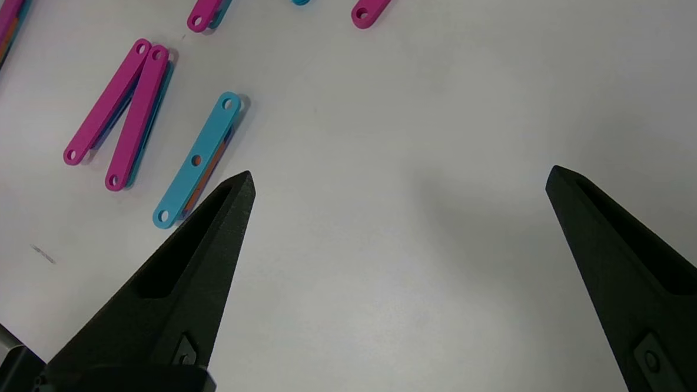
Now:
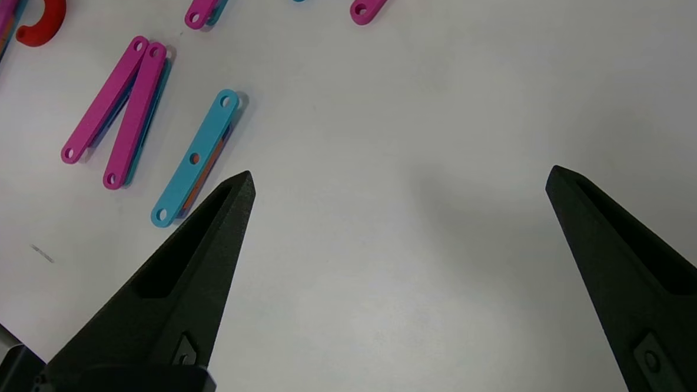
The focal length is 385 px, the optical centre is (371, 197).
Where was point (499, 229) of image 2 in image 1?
[499, 230]
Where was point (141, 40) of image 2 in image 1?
[144, 43]
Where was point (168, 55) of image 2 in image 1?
[170, 57]
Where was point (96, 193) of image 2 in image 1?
[98, 195]
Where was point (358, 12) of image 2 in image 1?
[359, 16]
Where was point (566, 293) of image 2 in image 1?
[565, 294]
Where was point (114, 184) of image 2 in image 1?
[116, 186]
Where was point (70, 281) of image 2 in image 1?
[71, 282]
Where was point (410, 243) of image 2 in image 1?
[410, 244]
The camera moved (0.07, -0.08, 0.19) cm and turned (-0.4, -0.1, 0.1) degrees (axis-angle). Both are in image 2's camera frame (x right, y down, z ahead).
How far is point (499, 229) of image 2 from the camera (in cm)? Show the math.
In image 1: (499, 230)
Lens distortion: small
With the camera's turn undone = (499, 230) rotated by (0.4, 0.1, -0.1) degrees = (500, 227)
Shift in y = 227 − 229 = -2 px, too small to triangulate
Depth ≈ 23.6 cm
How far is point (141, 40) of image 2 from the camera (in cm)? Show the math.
In image 1: (144, 43)
Lens distortion: small
With the camera's turn undone = (144, 43) rotated by (0.4, 0.1, -0.1) degrees = (144, 40)
Shift in x = 144 − 141 = 3 px, too small to triangulate
Depth ≈ 32.6 cm
